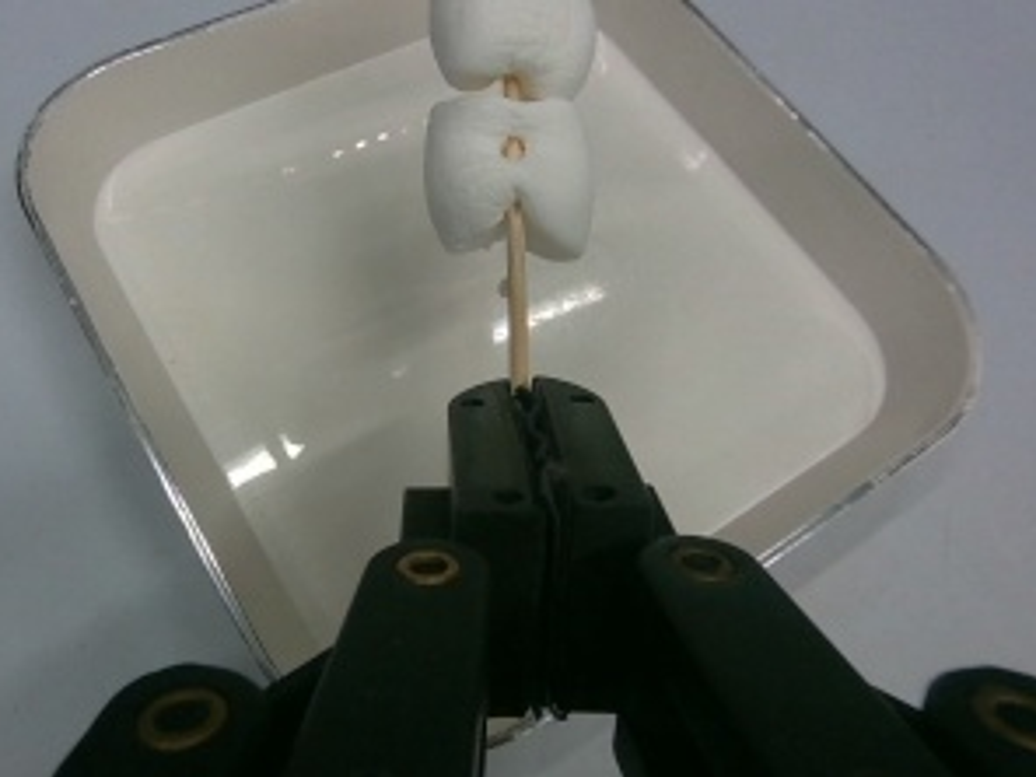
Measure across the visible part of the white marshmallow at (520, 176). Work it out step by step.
True size ≈ 2.1 cm
Edge pixels: (424, 171), (589, 180)
Size in pixels = √((589 − 424)² + (180 − 171)²) = 165 px
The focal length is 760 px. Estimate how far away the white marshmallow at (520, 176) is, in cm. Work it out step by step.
Distance from the camera = focal length × true size ÷ size in pixels = 760 × 2.1 ÷ 165 = 9.7 cm
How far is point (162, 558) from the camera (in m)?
0.14
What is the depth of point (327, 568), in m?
0.14
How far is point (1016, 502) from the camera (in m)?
0.15
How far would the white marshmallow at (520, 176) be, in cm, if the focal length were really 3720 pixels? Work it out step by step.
Distance from the camera = focal length × true size ÷ size in pixels = 3720 × 2.1 ÷ 165 = 47.3 cm
